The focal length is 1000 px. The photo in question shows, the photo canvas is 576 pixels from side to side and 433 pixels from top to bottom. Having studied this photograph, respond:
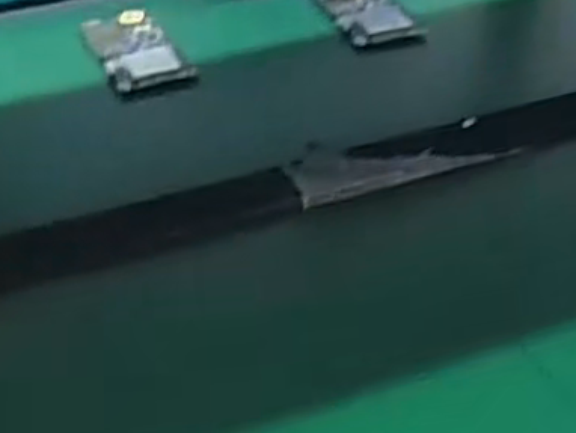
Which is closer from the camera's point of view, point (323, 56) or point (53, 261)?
point (53, 261)

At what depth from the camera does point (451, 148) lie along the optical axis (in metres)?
0.71

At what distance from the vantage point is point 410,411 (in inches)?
20.49

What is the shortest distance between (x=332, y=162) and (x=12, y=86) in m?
0.34

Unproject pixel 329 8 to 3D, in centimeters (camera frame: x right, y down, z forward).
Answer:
(3.6, -18.1, 87.4)

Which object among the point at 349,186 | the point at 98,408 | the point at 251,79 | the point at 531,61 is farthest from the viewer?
the point at 531,61

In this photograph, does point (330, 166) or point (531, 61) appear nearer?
point (330, 166)

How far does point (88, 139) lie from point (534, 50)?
0.58m

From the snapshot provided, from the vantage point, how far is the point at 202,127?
80.8 cm

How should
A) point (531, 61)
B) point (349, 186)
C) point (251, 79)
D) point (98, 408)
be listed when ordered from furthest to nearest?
1. point (531, 61)
2. point (251, 79)
3. point (349, 186)
4. point (98, 408)

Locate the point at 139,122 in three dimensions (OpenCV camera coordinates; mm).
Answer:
(-117, -73, 784)

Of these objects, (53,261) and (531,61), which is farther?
(531,61)

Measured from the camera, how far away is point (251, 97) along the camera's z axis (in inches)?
32.20

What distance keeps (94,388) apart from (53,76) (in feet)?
1.23

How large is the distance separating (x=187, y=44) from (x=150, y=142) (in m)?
0.12

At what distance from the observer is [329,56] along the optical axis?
0.84m

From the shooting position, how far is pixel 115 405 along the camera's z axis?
0.59 meters

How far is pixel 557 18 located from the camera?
1119 millimetres

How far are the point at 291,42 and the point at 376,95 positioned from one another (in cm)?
9.9

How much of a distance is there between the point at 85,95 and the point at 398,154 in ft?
0.82

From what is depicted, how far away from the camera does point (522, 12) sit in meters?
1.12

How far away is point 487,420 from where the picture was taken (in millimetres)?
521

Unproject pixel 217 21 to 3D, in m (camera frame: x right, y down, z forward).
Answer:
(-0.062, -0.172, 0.885)
